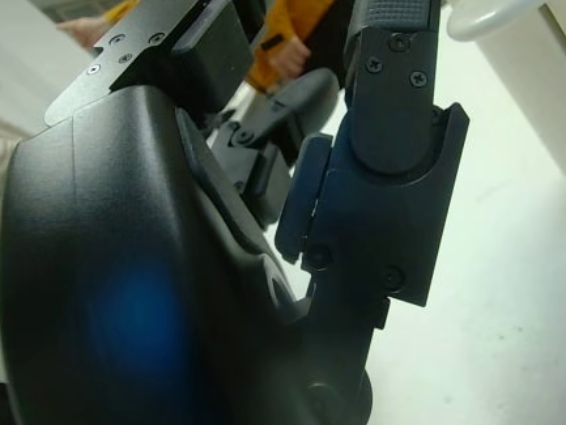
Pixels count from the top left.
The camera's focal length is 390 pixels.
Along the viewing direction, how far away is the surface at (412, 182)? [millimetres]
Around 74 millimetres
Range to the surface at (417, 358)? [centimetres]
Around 23.3 centimetres
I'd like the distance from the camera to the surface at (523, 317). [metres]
Around 0.201 metres
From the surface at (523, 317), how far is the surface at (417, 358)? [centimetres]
Around 6.4 centimetres
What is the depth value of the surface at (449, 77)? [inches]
Around 16.2 inches
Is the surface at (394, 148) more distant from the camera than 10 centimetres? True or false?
False
